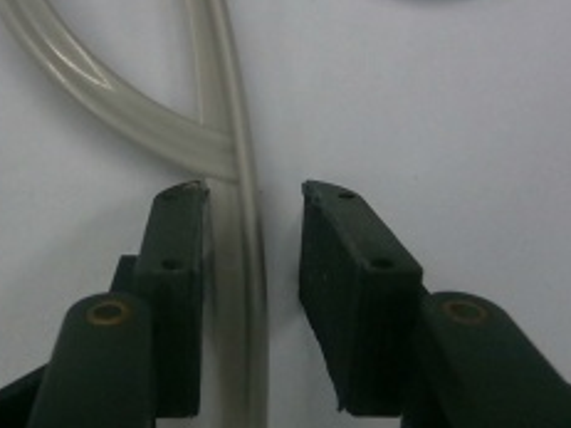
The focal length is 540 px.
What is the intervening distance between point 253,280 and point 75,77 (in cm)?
5.3

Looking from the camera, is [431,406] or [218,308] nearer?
[431,406]

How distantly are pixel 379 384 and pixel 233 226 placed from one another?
36 millimetres

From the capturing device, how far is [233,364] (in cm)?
10.0

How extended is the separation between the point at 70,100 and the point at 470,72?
0.297ft

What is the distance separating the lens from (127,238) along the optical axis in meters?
0.107

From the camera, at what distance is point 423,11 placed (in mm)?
128

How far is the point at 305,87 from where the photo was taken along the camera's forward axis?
12.0 centimetres

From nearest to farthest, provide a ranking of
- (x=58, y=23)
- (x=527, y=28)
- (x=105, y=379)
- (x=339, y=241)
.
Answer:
(x=105, y=379) < (x=339, y=241) < (x=58, y=23) < (x=527, y=28)

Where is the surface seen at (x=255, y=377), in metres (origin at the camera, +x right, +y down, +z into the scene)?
(-0.006, 0.031, 0.105)

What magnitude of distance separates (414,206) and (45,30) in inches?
3.37

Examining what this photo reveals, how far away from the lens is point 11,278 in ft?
0.331

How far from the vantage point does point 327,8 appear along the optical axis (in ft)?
0.405

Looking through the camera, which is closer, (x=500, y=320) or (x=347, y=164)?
(x=500, y=320)

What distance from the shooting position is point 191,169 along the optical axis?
0.095 metres

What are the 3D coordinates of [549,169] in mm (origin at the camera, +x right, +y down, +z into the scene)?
(59, -10, 129)

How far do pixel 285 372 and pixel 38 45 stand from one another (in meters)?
0.082

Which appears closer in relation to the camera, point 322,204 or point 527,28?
point 322,204

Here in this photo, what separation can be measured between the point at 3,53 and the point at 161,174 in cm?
4.4

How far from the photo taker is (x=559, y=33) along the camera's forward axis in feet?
0.443

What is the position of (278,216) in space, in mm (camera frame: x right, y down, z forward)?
(-2, 0, 105)

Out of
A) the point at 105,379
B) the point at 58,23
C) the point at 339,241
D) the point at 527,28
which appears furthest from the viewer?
the point at 527,28

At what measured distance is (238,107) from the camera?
0.366ft
